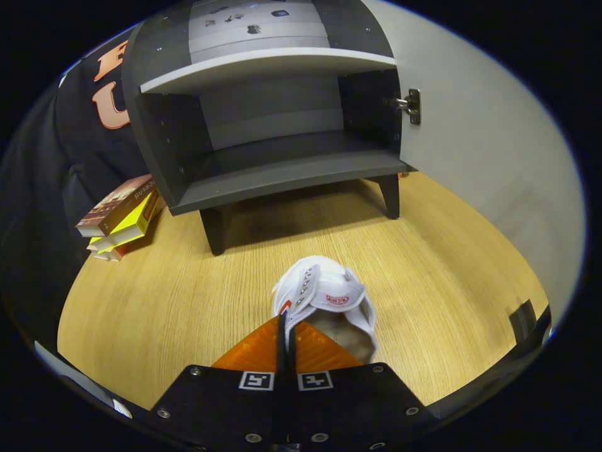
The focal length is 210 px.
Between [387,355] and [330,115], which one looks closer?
[387,355]

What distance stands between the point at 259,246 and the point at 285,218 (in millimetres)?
87

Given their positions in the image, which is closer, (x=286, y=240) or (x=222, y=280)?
(x=222, y=280)

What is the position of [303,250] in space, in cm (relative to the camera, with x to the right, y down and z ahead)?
(0.4, 4.2, 30.6)

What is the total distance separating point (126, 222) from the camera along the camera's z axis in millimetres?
312

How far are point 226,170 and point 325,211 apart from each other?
0.20 m

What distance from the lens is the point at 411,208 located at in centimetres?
36.4

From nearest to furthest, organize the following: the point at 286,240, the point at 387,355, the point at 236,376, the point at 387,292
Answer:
the point at 236,376
the point at 387,355
the point at 387,292
the point at 286,240

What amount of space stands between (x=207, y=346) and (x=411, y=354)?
23.5 centimetres

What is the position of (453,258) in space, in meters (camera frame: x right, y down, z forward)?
(0.242, 0.055, 0.256)

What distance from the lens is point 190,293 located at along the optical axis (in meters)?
0.25

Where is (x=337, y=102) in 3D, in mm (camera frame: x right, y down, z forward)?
(88, -328, 388)

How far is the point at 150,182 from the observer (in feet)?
1.34

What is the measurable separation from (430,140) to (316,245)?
0.771 ft

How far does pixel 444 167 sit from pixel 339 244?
19.8 centimetres

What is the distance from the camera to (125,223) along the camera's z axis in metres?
0.31

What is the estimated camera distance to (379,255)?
0.930 ft

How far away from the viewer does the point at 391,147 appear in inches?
11.30

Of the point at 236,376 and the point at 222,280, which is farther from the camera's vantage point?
the point at 222,280

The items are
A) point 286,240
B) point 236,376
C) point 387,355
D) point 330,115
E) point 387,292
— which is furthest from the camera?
point 330,115

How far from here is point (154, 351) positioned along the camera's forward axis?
0.548ft

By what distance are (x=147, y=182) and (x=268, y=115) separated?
0.35m

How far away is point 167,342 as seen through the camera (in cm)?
18.2
